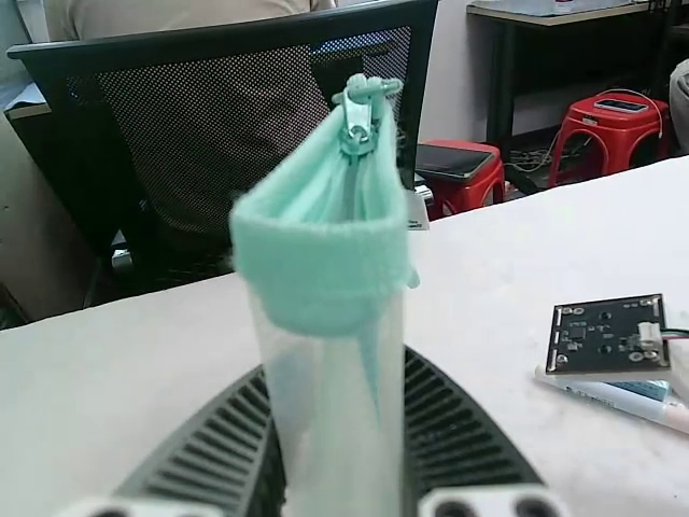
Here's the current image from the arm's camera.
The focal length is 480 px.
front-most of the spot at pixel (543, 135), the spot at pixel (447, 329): the spot at pixel (447, 329)
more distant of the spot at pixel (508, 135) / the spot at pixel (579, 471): the spot at pixel (508, 135)
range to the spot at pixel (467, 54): 2.2 m
